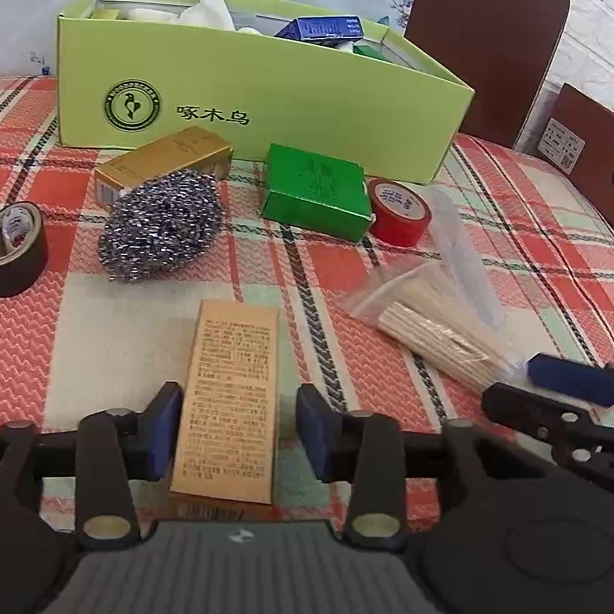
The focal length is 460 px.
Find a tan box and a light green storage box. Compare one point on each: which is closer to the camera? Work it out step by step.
Tan box: at (228, 396), depth ≈ 13.6 cm
Light green storage box: at (247, 96), depth ≈ 26.0 cm
Compare the depths: 13.6 < 26.0
Closer to the camera: tan box
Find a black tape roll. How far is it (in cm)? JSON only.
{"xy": [11, 249], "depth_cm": 18.0}
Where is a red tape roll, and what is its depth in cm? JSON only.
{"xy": [400, 203], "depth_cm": 26.9}
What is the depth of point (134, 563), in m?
0.052
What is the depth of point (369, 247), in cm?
25.7
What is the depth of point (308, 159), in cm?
27.5
